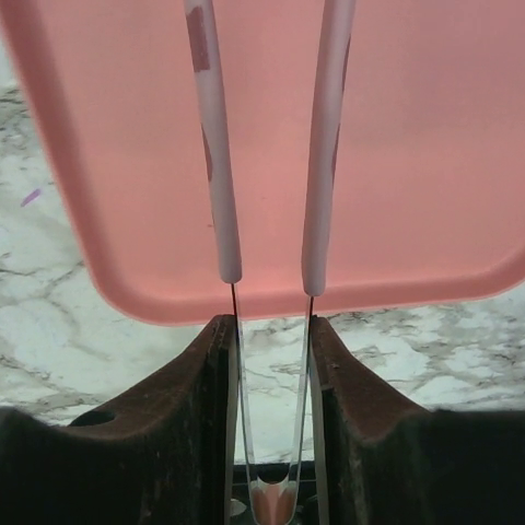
left or right the pink tray near 487,79 = Right
